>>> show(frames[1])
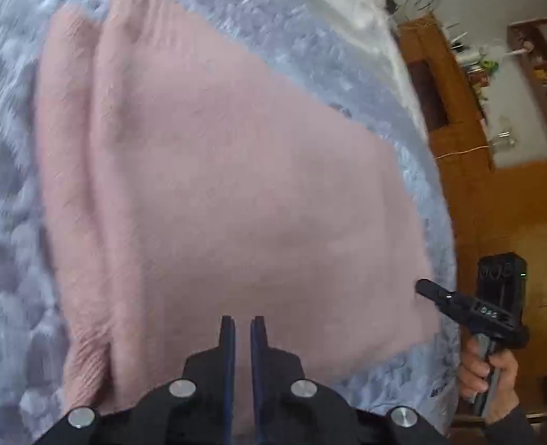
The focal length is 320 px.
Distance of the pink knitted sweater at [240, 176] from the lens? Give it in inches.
~7.2 inches
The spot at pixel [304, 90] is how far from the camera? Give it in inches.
~12.1 inches
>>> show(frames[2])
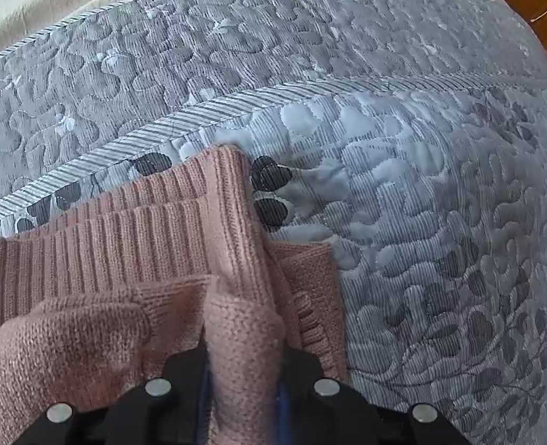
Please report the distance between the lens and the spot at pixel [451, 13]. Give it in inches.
~10.4 inches
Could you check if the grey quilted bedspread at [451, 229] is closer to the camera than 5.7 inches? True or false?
False
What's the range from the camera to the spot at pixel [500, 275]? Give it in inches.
~7.4 inches
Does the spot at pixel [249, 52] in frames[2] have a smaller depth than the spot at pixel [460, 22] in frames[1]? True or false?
True
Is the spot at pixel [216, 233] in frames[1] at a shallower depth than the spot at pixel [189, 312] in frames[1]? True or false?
False
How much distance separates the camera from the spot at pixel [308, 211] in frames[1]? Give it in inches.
~8.9 inches
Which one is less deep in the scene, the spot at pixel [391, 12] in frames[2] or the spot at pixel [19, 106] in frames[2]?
The spot at pixel [19, 106] in frames[2]
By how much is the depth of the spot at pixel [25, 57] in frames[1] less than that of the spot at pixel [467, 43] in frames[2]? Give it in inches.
5.7 inches
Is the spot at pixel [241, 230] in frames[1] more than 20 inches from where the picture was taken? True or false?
False
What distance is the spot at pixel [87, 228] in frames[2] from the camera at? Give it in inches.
~6.2 inches
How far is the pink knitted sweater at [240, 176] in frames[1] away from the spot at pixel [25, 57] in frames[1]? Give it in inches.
~5.4 inches
